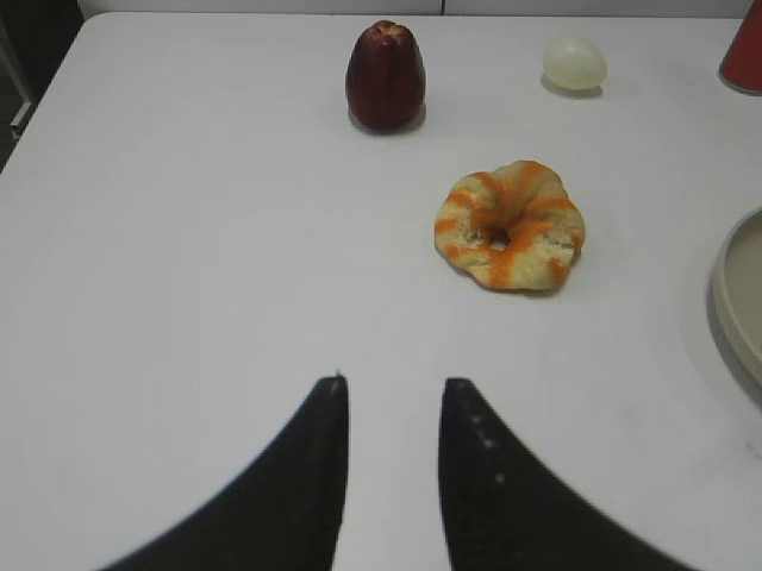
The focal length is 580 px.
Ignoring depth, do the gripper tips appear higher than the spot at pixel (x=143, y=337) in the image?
No.
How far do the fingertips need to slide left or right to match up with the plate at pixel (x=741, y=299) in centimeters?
22.6 cm right.
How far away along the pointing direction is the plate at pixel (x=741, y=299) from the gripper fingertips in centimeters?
24.8 cm.
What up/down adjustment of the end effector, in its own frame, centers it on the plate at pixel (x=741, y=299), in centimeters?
8.0 cm down.
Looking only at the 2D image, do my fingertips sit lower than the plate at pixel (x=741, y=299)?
Yes.
